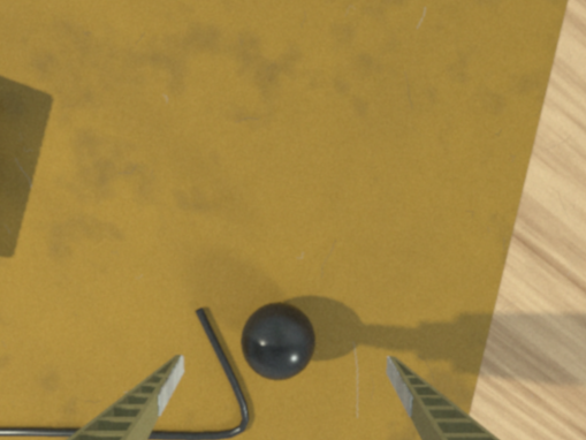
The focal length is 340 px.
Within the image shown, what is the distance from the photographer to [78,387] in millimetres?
201

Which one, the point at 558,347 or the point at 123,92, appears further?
the point at 558,347

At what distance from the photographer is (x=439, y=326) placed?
0.658 ft

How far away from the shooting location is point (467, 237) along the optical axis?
0.640 feet

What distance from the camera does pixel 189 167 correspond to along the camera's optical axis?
188mm

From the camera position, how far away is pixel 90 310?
0.642 feet

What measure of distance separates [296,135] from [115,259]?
0.125m

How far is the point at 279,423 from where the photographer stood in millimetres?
206

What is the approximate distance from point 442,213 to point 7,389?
280 mm

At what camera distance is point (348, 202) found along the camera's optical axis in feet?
0.628

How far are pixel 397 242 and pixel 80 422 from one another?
0.223 m

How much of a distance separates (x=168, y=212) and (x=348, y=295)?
0.113m

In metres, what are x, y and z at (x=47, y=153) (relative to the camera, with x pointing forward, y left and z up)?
(0.186, 0.134, 0.036)

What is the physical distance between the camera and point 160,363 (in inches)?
7.87

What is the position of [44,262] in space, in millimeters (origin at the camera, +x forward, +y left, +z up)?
(192, 143, -24)

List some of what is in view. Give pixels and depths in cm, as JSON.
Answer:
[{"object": "ball", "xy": [278, 341], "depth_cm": 16.0}]
